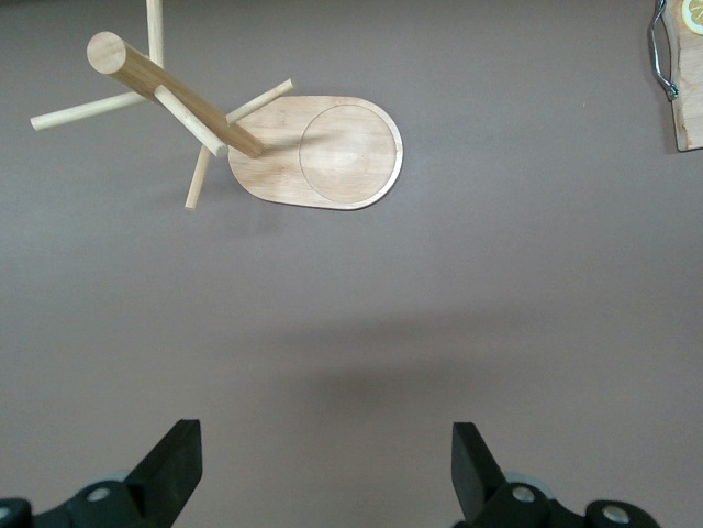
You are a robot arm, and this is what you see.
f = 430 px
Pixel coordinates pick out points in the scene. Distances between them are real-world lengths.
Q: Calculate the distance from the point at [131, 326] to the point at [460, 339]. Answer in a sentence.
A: As the crow flies, the point at [131, 326] to the point at [460, 339] is 17.2 in.
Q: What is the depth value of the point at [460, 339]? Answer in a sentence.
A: The camera is separated from the point at [460, 339] by 21.2 in.
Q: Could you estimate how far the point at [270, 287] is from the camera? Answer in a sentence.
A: The point at [270, 287] lies at roughly 21.7 in from the camera.
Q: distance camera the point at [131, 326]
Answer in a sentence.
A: The point at [131, 326] lies at roughly 22.4 in from the camera.
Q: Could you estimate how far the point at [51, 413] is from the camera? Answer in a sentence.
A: Looking through the camera, the point at [51, 413] is about 23.1 in away.
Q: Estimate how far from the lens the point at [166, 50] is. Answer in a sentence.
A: The distance between the lens and the point at [166, 50] is 21.1 in.
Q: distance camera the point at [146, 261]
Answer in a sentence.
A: In camera coordinates, the point at [146, 261] has a depth of 22.1 in.
